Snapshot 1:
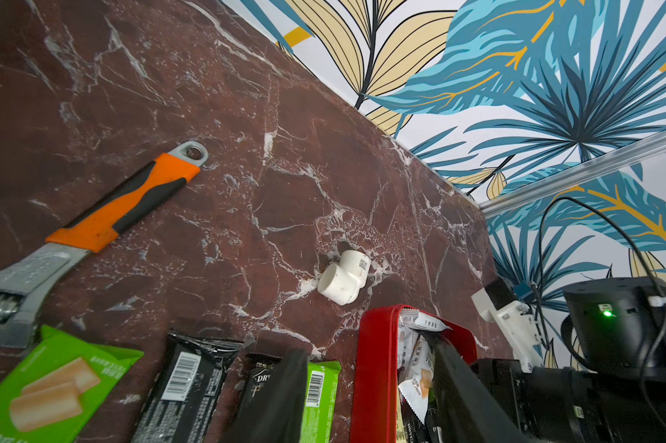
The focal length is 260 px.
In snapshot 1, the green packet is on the left.
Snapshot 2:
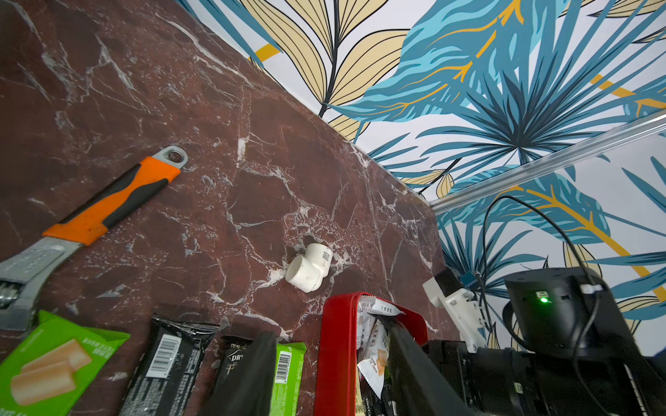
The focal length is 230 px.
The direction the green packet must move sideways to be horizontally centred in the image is right.
